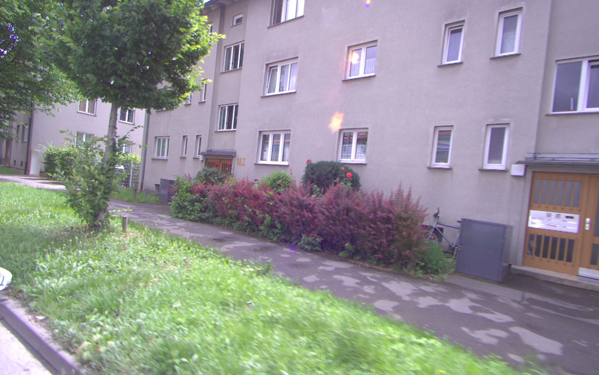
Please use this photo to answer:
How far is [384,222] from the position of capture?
5899 mm

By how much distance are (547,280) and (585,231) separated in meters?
1.27

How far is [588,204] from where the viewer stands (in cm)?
631

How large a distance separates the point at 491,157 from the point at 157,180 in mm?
15832

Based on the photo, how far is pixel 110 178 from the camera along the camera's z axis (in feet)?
17.4

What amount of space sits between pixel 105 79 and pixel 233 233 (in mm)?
4573

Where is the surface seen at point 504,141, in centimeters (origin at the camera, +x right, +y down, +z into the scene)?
(477, -124, 722)

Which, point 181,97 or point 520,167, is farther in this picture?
point 520,167

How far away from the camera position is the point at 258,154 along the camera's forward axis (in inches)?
485

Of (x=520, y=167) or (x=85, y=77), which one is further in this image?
(x=520, y=167)

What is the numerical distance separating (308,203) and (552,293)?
15.8 feet

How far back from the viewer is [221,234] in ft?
25.8

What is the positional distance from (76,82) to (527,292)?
28.1 feet

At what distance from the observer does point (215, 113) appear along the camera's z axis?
14.4m

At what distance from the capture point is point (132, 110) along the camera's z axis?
18.8 ft

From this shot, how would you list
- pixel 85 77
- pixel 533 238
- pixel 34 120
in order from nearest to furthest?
pixel 85 77 → pixel 533 238 → pixel 34 120

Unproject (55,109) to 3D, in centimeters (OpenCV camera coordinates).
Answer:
(-1482, -502, 1855)

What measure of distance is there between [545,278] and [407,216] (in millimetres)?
3255

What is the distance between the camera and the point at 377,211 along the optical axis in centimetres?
607

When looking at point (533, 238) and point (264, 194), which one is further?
point (533, 238)

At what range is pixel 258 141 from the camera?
12.2m

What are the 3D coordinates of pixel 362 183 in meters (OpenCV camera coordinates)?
(1.85, -0.35, 9.32)

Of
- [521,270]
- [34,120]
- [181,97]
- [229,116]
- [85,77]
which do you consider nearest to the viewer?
[85,77]
